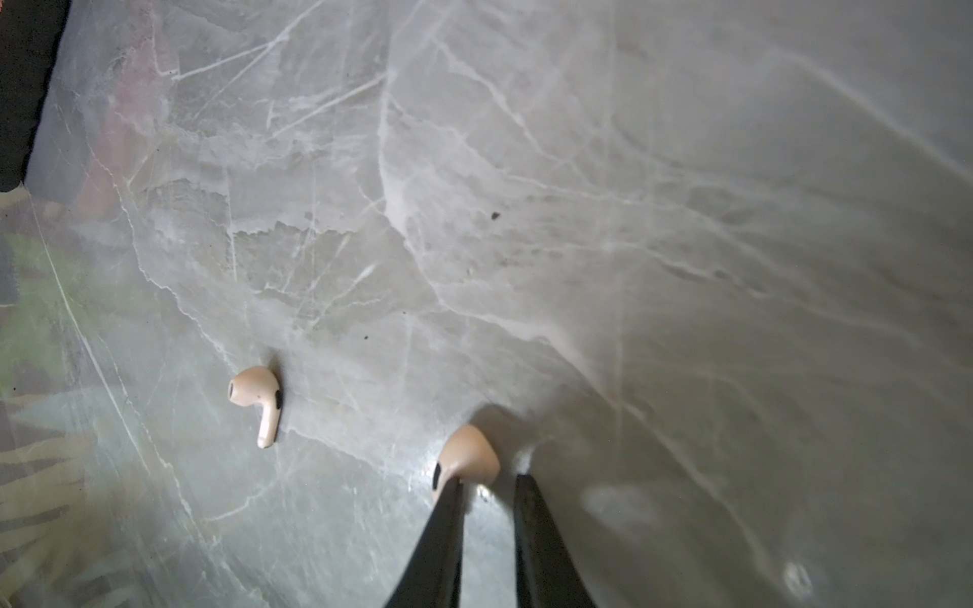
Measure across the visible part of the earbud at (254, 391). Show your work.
Physical span ~ 2.6 cm
Edge pixels: (242, 372), (277, 427)
Span in pixels = sqrt((277 - 242)**2 + (427 - 372)**2) = 65 px
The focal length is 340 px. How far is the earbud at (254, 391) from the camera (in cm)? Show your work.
Distance from the camera = focal length * physical span / span in pixels = 340 * 2.6 / 65 = 13.6 cm
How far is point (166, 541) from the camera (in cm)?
19.3
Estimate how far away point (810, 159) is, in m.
0.070
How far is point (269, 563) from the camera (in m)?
0.151
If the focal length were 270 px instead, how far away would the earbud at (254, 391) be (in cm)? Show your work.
Distance from the camera = focal length * physical span / span in pixels = 270 * 2.6 / 65 = 10.8 cm
